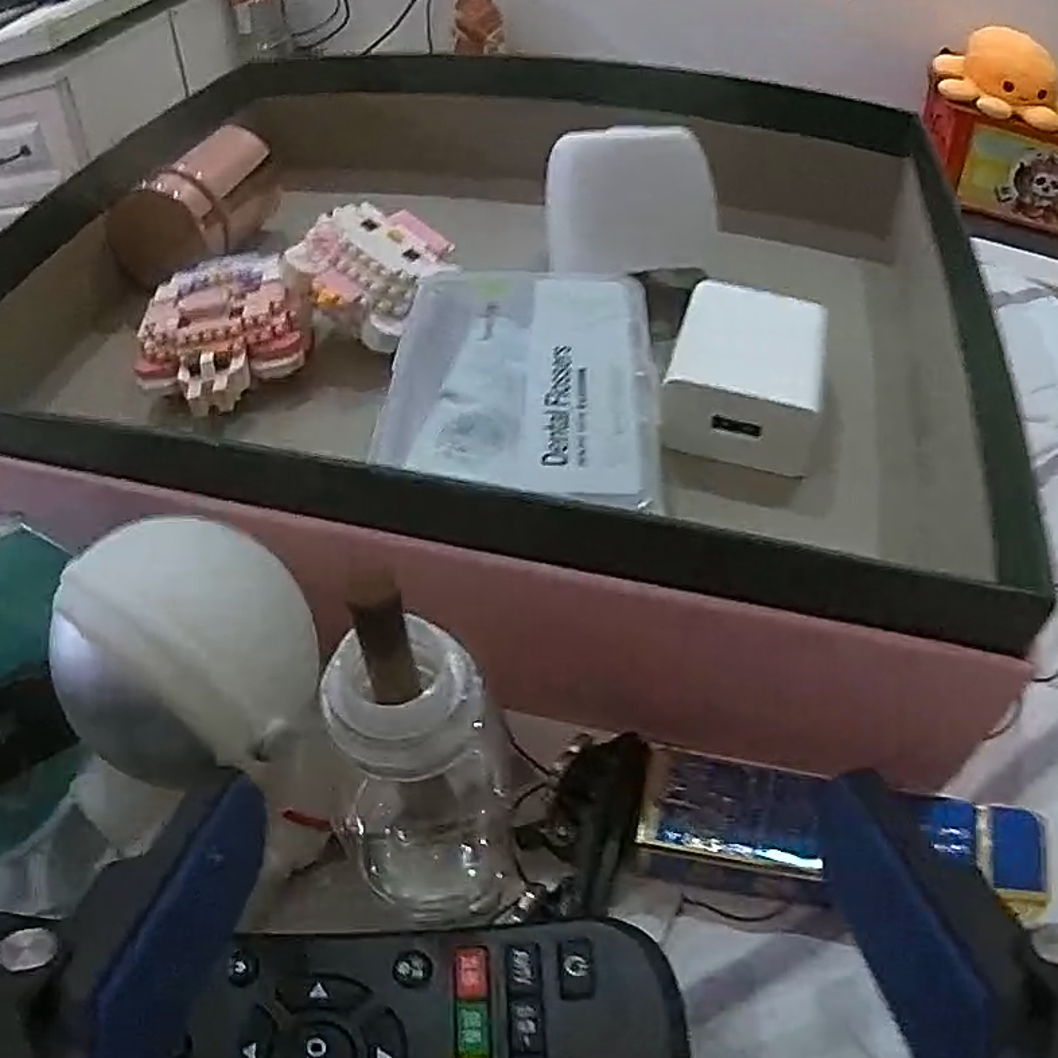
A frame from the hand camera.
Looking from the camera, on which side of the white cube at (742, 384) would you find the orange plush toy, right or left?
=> Right.
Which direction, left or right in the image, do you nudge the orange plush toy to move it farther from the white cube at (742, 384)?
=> Right.
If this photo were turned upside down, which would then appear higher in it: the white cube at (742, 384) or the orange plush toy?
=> The white cube.
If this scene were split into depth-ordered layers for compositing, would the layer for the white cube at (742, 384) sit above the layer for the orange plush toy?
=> Yes.
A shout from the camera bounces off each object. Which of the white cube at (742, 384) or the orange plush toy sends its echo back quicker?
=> The white cube.
